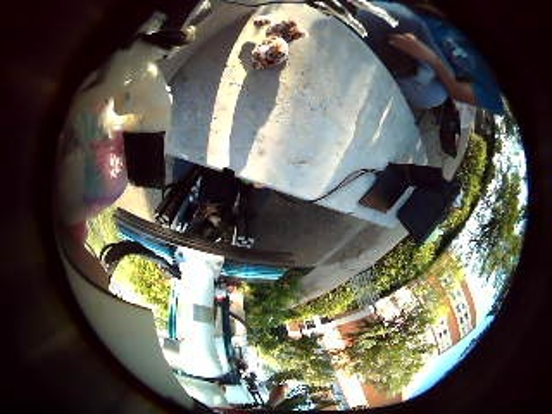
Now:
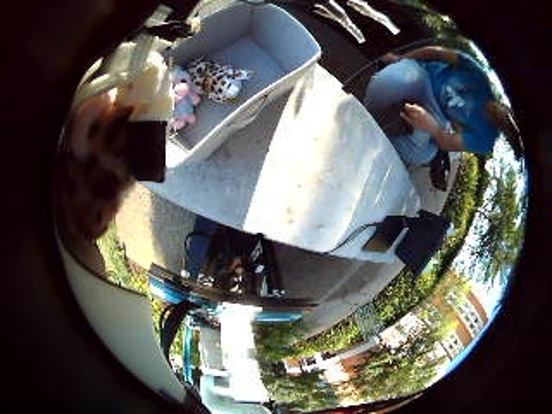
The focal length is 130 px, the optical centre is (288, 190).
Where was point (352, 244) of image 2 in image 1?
[346, 193]
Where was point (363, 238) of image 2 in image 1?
[359, 188]
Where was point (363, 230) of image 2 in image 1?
[358, 176]
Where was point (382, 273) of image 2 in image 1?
[381, 240]
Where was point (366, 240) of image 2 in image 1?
[363, 192]
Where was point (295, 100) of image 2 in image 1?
[258, 19]
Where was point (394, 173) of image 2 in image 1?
[396, 110]
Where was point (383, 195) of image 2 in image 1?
[384, 135]
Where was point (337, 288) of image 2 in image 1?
[335, 252]
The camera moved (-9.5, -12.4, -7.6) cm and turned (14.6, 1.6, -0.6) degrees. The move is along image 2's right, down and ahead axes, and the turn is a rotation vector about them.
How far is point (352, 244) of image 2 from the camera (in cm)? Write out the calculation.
In image 1: (346, 193)
Lens distortion: too large to triangulate
Estimated depth ≈ 60.8 cm
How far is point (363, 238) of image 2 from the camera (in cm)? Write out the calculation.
In image 1: (359, 188)
Lens distortion: too large to triangulate
Estimated depth ≈ 61.6 cm
